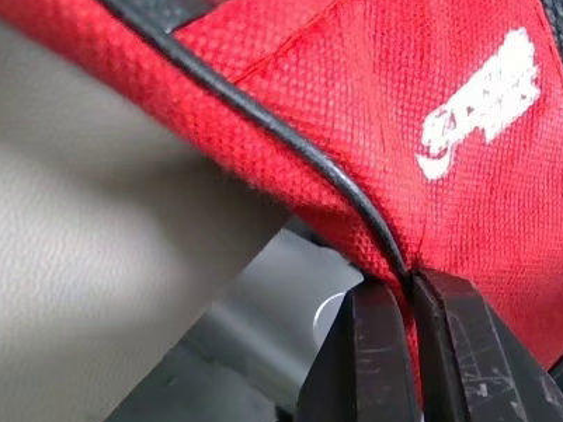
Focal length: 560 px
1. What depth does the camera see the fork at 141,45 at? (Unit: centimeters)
The camera can't see the fork from here.
